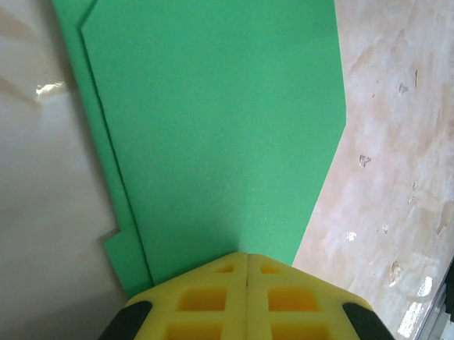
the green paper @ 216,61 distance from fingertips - 6 centimetres
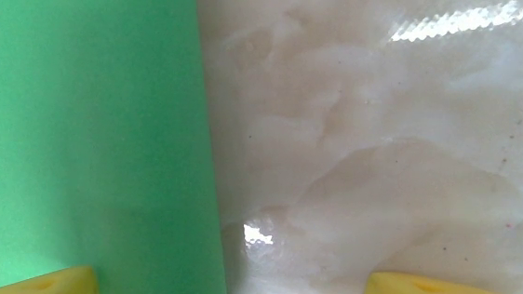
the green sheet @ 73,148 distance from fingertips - 5 centimetres
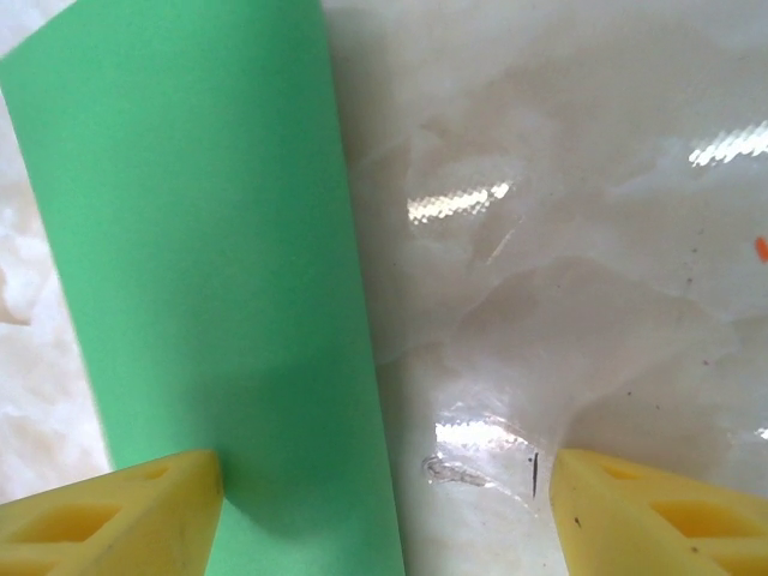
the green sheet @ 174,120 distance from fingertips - 7 centimetres
